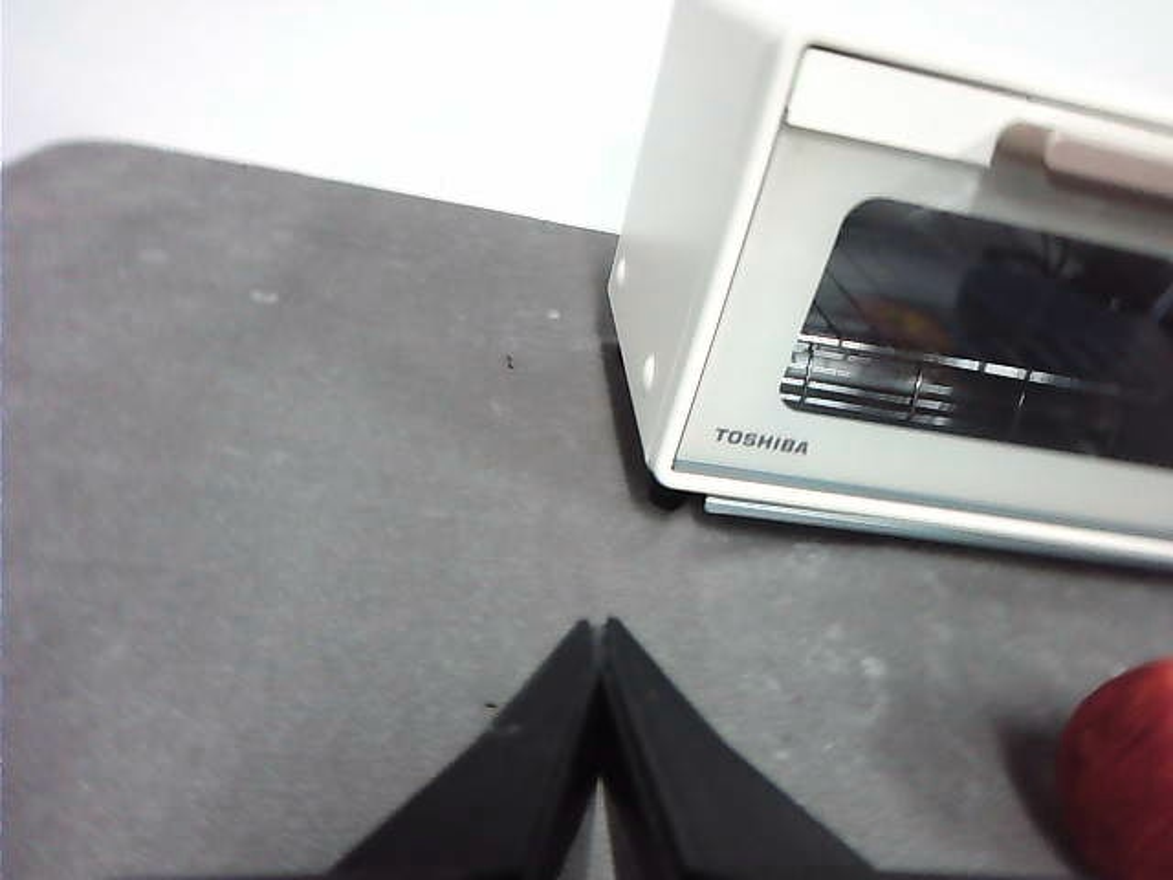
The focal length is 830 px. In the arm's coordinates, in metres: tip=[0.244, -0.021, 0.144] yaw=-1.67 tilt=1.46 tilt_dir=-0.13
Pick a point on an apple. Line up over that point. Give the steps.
Apple: at (1113, 769)
Where the gripper would land: below the picture
Offset right in the picture ~ 0.178 m
Offset up in the picture ~ 0.084 m
Picture right, in the arm's axes = (cos(yaw), sin(yaw)) = (cos(-1.67), sin(-1.67)) = (-0.099, -0.995)
Picture up, in the arm's axes = (-sin(yaw), cos(yaw)) = (0.995, -0.099)
Move = offset right * picture right + offset up * picture up = 0.178 * (-0.099, -0.995) + 0.084 * (0.995, -0.099) = (0.066, -0.185) m
Target = tip + move = (0.244, -0.021) + (0.066, -0.185) = (0.310, -0.206) m
Distance to move = sqrt(0.066**2 + (-0.185)**2) = 0.196 m
Lined up before moving (within 0.02 m)? 0.196 >= 0.02, so no
